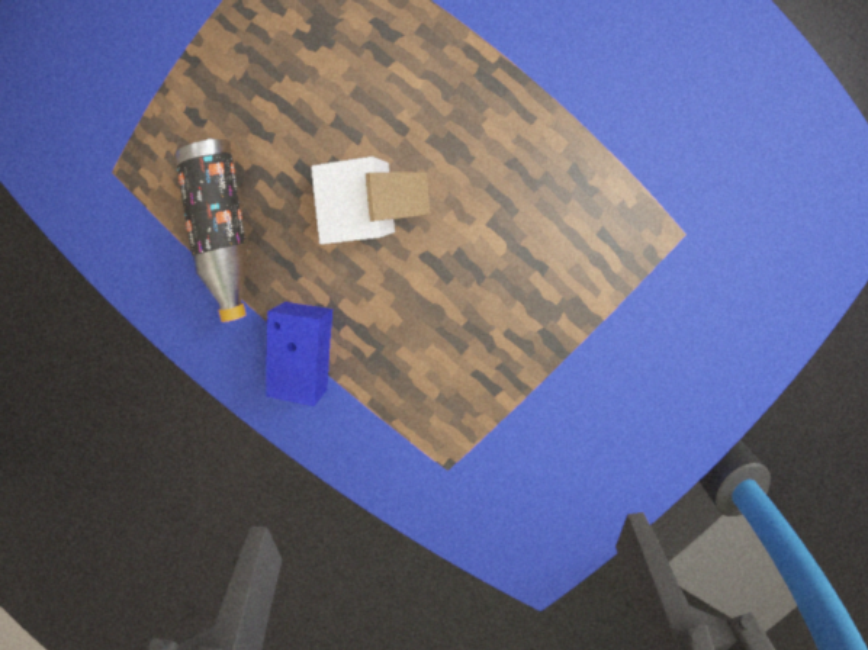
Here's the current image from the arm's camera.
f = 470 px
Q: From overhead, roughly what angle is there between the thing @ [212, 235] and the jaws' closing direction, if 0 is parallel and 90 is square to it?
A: Roughly 83 deg
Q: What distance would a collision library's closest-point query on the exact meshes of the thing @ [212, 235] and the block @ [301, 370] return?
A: Roughly 3.6cm
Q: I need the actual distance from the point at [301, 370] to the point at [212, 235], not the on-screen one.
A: Roughly 17.1cm
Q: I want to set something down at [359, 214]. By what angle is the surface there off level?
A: Roughly 0 deg
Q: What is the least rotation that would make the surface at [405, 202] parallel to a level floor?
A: Roughly 64 deg
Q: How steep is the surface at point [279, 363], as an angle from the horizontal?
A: Roughly 0 deg
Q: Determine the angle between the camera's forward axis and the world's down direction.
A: Roughly 16 deg
